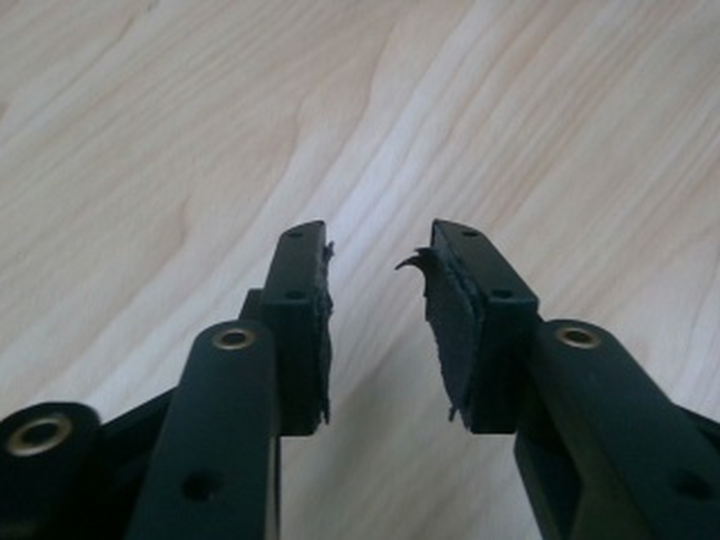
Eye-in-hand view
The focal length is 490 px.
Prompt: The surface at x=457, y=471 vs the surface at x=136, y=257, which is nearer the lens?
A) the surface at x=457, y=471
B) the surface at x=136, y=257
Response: A)

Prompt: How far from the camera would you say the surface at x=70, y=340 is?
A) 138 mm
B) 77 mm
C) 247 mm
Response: A)

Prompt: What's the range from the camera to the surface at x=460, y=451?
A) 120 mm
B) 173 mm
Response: A)

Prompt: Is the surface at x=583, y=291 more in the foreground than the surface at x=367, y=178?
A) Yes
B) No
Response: A)

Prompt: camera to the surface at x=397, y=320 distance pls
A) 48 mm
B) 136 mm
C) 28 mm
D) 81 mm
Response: B)

